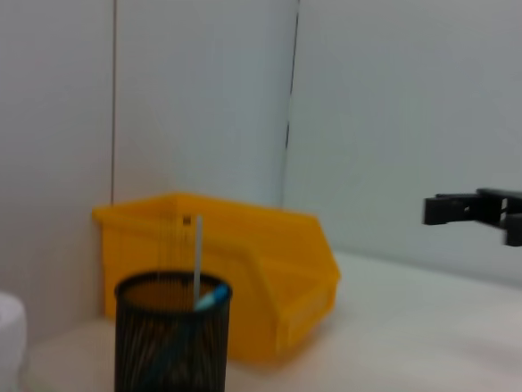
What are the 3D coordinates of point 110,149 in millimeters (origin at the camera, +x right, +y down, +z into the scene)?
(-151, -46, 544)

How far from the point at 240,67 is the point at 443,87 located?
0.283 metres

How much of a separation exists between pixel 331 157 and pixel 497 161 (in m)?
0.237

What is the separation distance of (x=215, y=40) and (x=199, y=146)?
5.19 inches

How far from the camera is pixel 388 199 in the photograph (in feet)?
2.686

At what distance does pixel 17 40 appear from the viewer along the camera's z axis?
435 mm

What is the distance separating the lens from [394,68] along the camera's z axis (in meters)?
0.789

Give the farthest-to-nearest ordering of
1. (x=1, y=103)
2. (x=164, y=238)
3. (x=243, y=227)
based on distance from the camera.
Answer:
(x=243, y=227), (x=164, y=238), (x=1, y=103)

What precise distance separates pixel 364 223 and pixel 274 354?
42.4 centimetres

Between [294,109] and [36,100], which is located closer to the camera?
[36,100]

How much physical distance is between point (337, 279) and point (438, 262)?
304mm

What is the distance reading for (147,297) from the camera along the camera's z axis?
402mm

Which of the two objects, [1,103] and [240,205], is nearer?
[1,103]

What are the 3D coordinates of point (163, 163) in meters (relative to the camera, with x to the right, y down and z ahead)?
(-0.112, -0.038, 0.621)

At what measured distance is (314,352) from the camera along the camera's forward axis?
51.2 cm

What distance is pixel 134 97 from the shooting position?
1.846ft

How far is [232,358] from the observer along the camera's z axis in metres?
0.486

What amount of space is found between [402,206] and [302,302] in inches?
14.91

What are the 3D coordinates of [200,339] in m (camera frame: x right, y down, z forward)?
(-0.040, 0.093, 0.354)

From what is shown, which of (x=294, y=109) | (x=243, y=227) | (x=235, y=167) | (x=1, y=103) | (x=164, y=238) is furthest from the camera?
(x=294, y=109)

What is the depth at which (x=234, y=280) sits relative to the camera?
0.462 meters

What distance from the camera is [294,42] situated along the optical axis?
2.808ft
